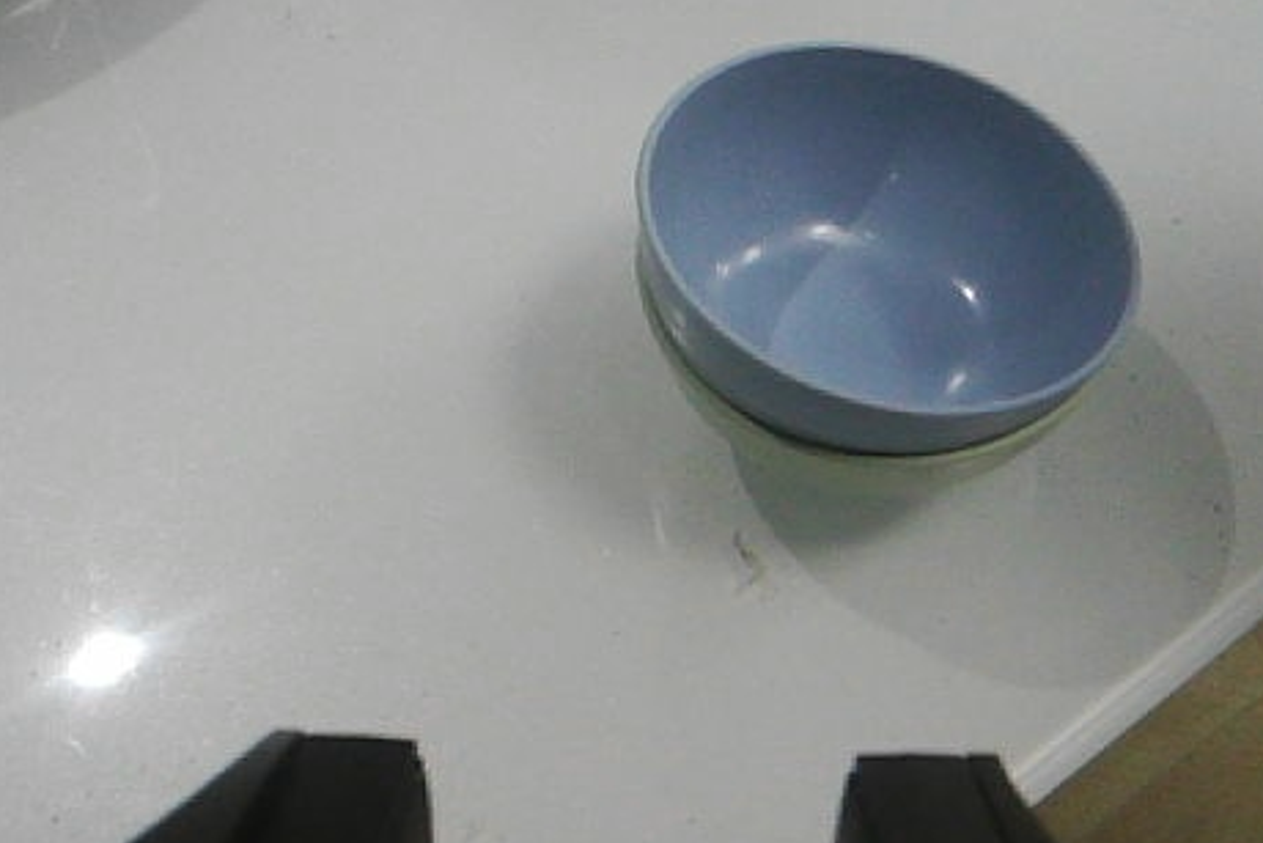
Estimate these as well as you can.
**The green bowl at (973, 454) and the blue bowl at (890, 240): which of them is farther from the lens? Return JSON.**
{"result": "blue bowl"}

